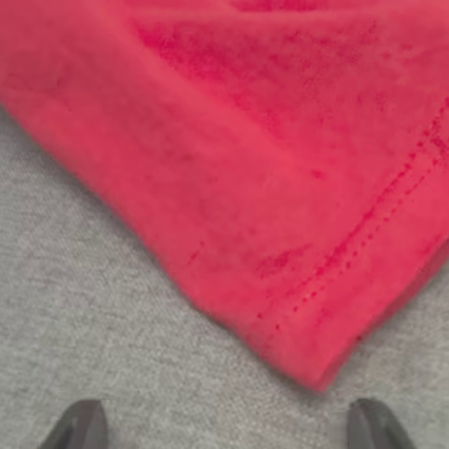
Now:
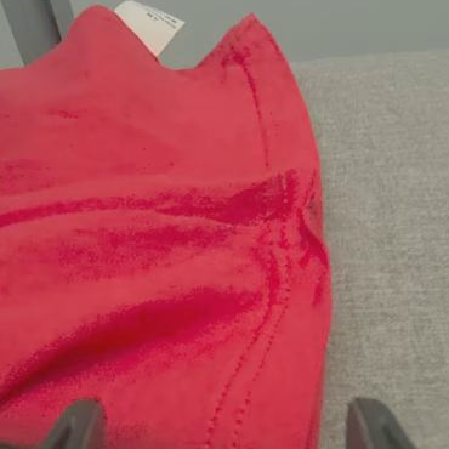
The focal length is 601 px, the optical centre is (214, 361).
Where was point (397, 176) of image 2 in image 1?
out of view
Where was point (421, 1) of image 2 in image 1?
out of view
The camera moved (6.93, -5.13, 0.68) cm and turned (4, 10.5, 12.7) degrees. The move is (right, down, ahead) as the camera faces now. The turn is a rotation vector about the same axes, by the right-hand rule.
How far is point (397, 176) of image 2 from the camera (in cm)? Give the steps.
Match in image 1: out of view, so can't triangulate
Depth by eye ≈ 18.7 cm
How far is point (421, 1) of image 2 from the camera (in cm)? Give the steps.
Match in image 1: out of view, so can't triangulate
Depth by eye ≈ 50.2 cm
